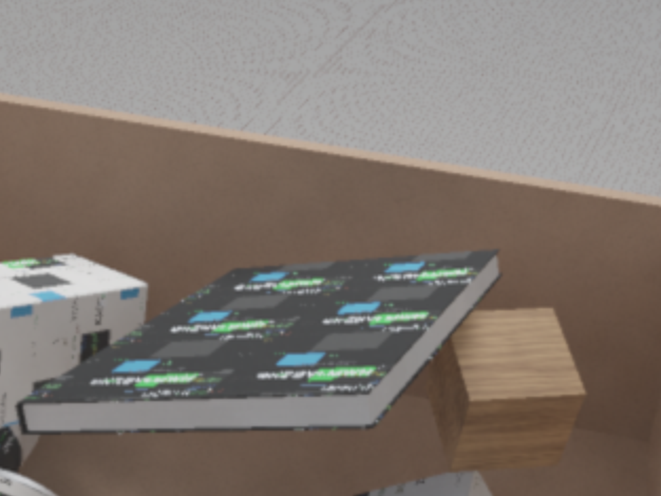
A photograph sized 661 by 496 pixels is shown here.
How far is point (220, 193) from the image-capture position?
0.778 metres

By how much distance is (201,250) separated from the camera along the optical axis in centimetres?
80.3

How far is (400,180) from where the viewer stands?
0.744 m

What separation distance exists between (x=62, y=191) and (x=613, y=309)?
0.351 meters

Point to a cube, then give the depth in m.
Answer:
(505, 391), 0.595 m

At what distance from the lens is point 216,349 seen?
0.567 metres

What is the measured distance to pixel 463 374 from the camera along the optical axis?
0.600 meters

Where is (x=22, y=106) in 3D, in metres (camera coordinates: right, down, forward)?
(-0.191, -0.087, 0.779)

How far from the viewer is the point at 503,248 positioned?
0.751m

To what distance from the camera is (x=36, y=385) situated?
66.3 cm

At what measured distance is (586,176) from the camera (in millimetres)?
2802

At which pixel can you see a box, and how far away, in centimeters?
(1, 334), 63.6 centimeters

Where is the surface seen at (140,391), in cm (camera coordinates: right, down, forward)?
(-7.9, 6.0, 51.8)
